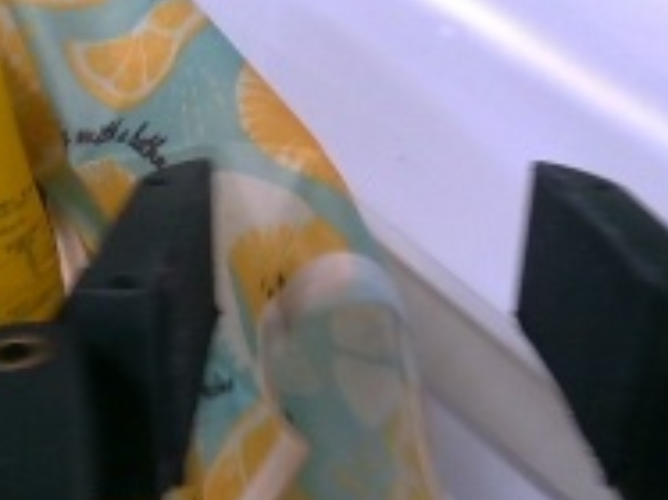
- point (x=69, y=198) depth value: 15 centimetres
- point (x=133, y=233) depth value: 8 centimetres
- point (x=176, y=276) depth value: 8 centimetres
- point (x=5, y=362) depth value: 7 centimetres
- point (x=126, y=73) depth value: 14 centimetres
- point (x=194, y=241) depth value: 9 centimetres
